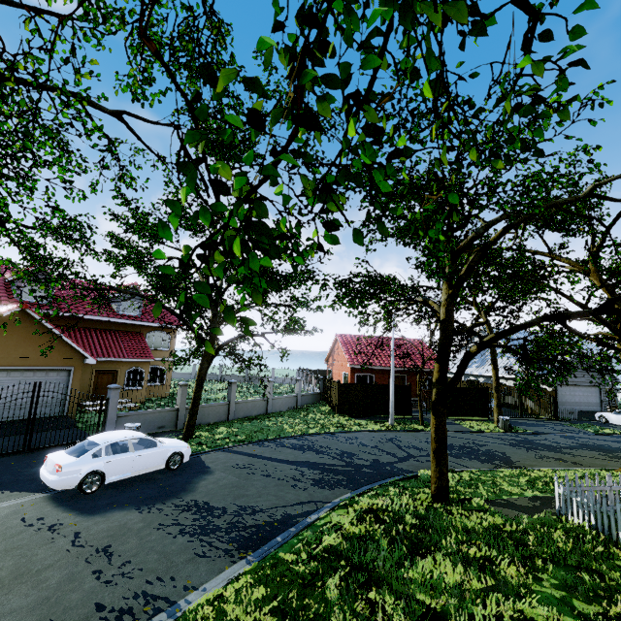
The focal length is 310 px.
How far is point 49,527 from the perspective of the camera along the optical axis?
7.60m

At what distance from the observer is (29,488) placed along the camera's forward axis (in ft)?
31.2

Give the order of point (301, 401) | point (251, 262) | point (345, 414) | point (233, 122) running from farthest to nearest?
point (301, 401) → point (345, 414) → point (251, 262) → point (233, 122)

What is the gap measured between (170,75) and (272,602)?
7676 millimetres

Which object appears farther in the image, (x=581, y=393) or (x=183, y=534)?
(x=581, y=393)

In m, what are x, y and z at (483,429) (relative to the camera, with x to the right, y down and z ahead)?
(12.36, 8.48, 22.16)

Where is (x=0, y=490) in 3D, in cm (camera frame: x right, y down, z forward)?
(-924, 536, 925)

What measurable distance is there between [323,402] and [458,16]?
93.4ft

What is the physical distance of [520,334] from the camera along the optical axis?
4322cm

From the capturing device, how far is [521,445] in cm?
1808

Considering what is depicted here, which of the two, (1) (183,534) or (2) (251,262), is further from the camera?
(1) (183,534)

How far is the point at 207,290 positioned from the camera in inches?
89.7

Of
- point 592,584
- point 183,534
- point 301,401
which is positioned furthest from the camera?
point 301,401

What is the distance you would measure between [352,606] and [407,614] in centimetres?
96

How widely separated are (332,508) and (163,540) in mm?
4616

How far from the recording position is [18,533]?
24.0 feet

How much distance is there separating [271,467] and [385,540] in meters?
6.09

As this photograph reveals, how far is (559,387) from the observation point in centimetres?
2988

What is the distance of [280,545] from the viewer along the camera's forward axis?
24.3 ft

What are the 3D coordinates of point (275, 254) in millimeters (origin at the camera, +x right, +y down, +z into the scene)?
(-258, -406, 2258)

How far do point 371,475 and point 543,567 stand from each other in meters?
6.02

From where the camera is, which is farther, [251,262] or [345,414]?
[345,414]

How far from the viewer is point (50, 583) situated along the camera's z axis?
5.83 meters
